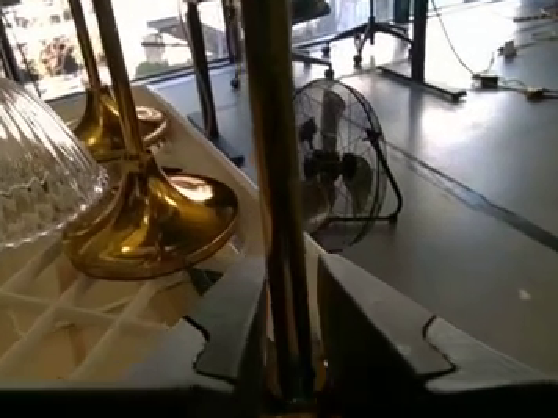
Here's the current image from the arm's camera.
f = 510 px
The picture puts the point at x=491, y=291 at a depth of 1.60 m.
The distance from the camera to the point at x=353, y=249 is 1.83 m.
The distance from the camera to the point at x=442, y=149 is 2.42 m.
